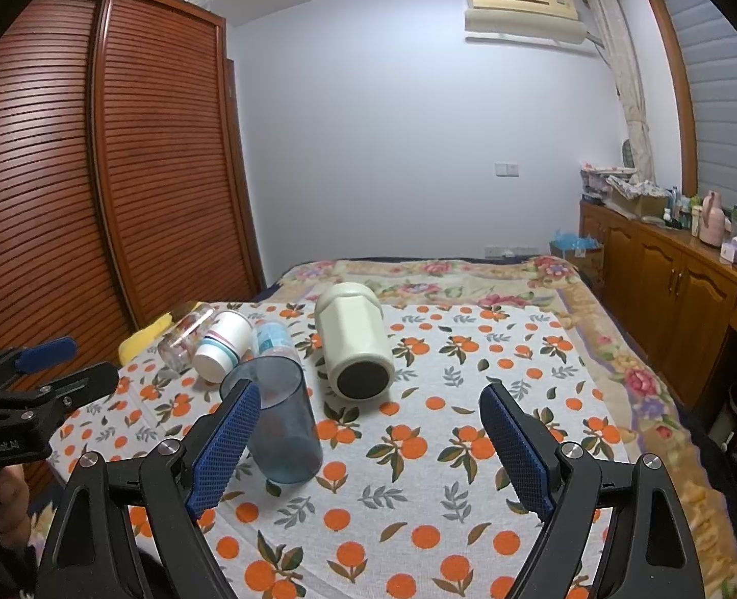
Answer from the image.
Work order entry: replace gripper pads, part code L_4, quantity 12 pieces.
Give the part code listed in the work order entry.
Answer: L_4
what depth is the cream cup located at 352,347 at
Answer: about 30.1cm
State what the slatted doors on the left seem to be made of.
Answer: Wood
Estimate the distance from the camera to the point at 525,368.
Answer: about 34.0cm
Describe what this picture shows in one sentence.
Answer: A black gripper with blue pads reaches over a bed covered with an orange-and-leaf print cloth, where several cups and containers sit in a room with wooden cabinets and a white wall.
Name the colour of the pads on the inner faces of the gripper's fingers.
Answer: Blue
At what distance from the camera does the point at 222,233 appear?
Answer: about 122.8cm
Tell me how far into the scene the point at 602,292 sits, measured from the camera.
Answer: about 157.8cm
